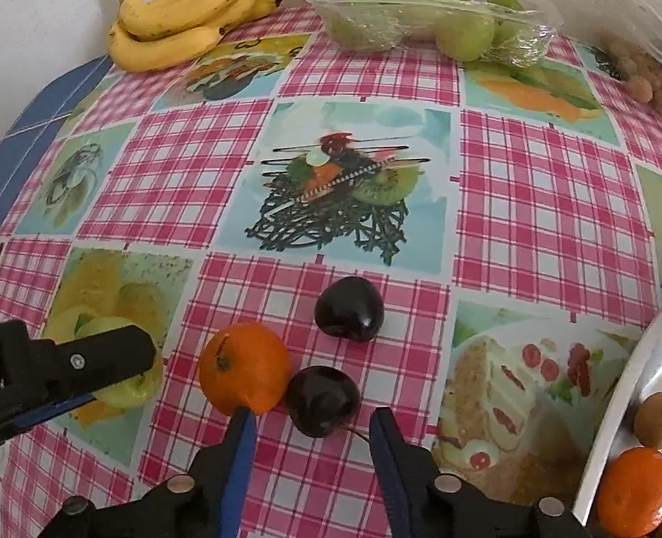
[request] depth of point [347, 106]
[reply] Point [347, 106] appears at a camera distance of 8.3 inches.
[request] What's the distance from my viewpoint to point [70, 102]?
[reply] The photo places point [70, 102] at a depth of 13.5 inches.
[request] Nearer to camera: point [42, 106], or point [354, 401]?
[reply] The nearer to the camera, of point [42, 106] and point [354, 401], is point [354, 401].
